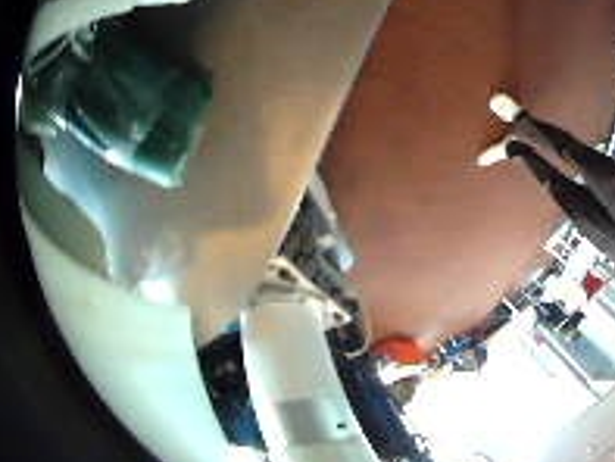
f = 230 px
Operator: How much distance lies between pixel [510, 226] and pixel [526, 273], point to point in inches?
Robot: Around 79.1 in
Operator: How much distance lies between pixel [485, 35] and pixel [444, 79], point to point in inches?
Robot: Around 11.0 in
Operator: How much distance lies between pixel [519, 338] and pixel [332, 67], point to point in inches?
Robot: Around 234.9 in
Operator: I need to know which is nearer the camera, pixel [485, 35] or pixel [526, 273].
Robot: Pixel [485, 35]
